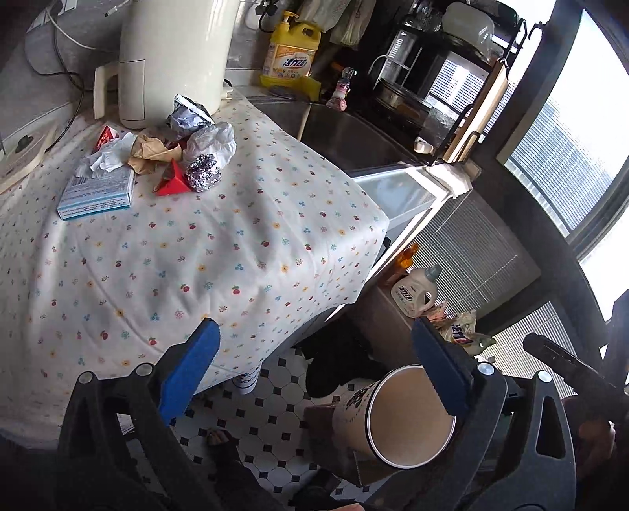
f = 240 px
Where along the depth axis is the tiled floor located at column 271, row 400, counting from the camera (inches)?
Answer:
About 35.7in
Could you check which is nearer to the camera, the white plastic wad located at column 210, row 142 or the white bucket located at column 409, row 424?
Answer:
The white plastic wad
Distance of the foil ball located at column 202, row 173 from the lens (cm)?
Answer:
About 23.7cm
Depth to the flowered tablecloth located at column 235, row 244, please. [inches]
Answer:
About 8.9in
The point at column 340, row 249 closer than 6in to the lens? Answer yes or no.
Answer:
No
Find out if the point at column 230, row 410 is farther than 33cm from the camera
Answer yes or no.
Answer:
Yes
